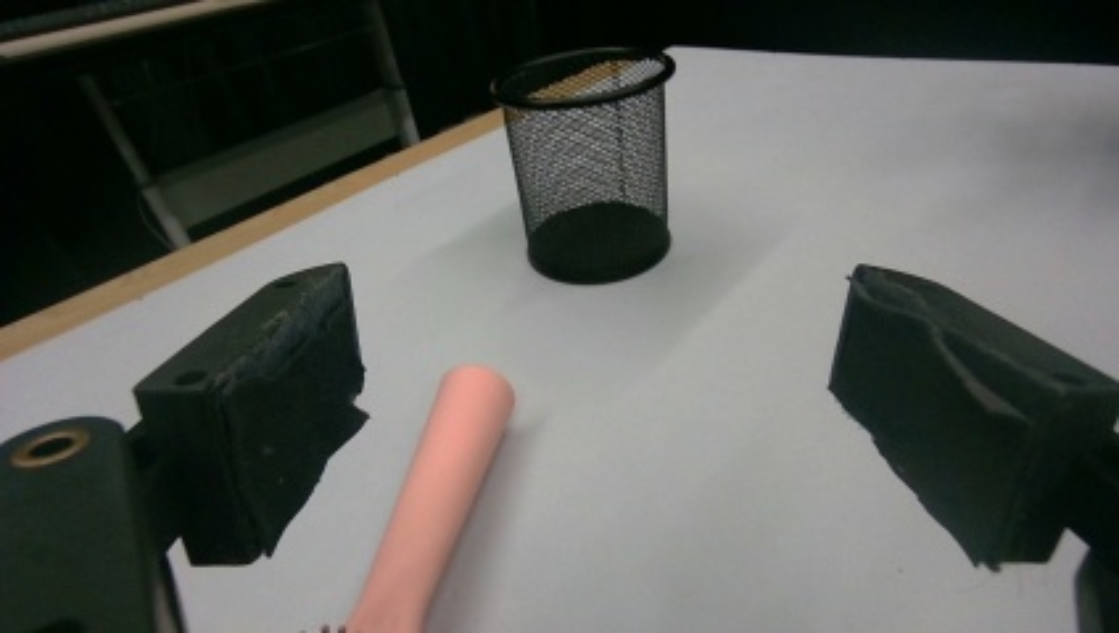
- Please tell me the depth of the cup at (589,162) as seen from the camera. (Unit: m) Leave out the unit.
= 0.268
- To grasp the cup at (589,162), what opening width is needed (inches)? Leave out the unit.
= 3.0
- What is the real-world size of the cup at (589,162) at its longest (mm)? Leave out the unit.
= 124
